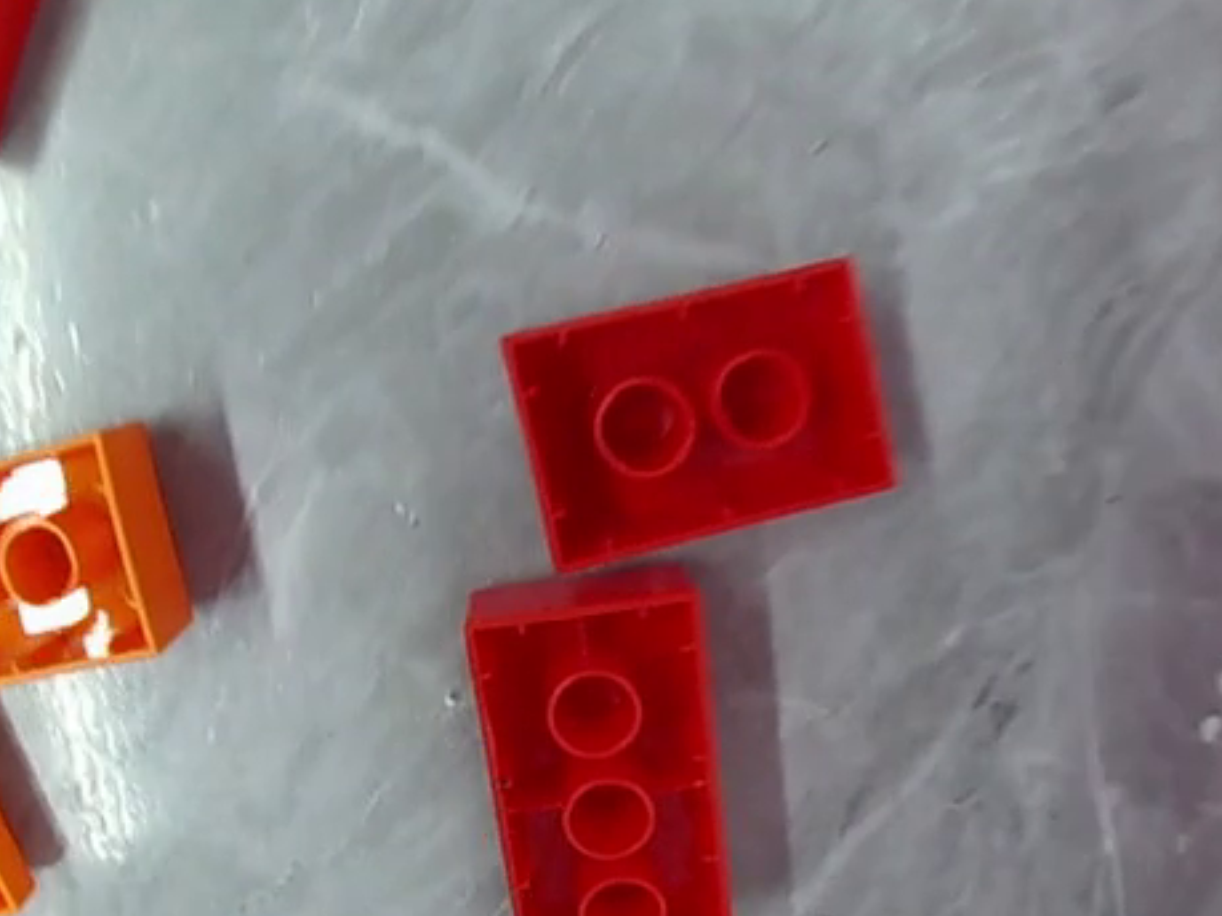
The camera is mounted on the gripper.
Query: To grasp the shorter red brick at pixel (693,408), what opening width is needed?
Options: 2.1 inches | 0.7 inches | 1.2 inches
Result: 1.2 inches
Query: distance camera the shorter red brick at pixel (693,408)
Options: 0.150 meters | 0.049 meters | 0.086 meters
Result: 0.150 meters
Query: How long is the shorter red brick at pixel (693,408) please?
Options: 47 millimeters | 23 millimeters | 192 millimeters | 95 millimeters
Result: 47 millimeters
